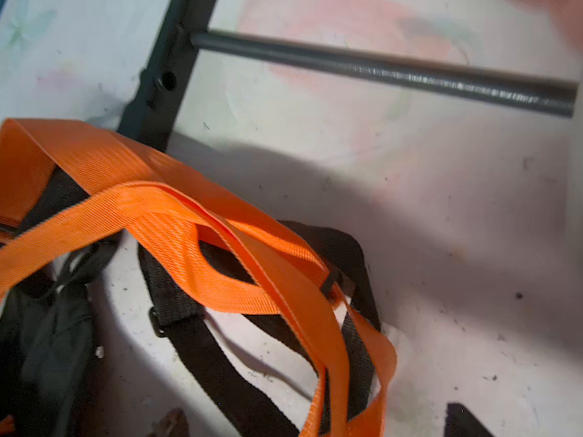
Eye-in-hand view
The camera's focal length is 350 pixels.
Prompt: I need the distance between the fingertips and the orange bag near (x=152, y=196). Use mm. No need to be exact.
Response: about 151 millimeters

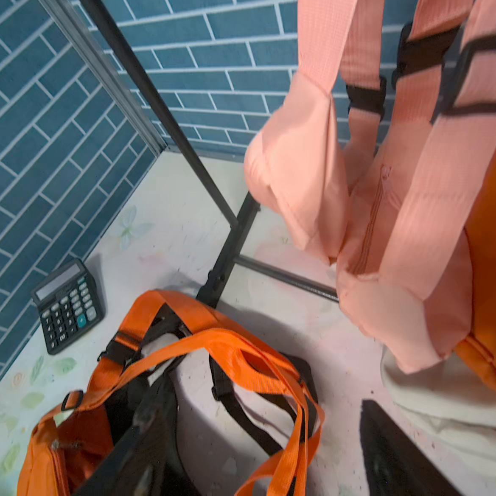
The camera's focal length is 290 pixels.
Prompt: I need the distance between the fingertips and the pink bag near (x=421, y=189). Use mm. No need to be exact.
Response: about 134 millimeters

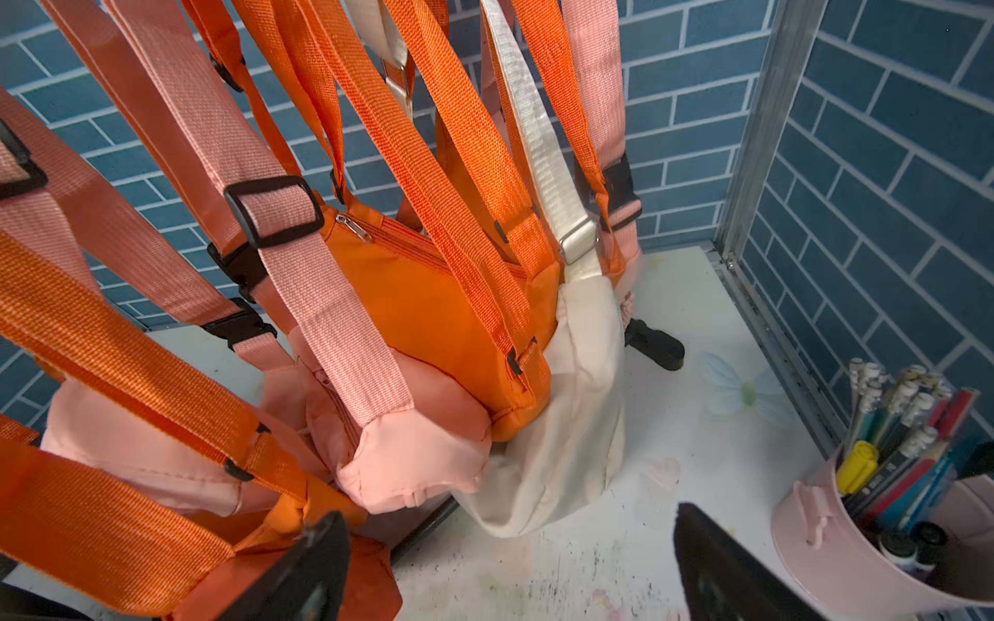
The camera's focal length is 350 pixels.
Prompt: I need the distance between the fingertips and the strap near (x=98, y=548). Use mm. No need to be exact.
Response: about 197 millimeters

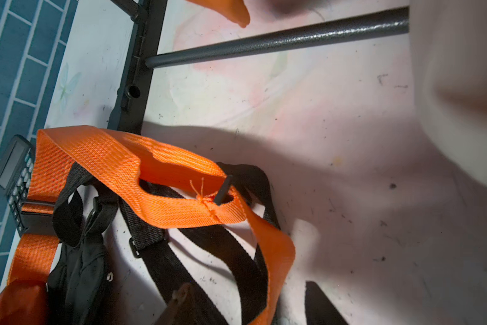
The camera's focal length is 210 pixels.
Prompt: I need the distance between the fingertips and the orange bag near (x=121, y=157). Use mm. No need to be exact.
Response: about 157 millimeters

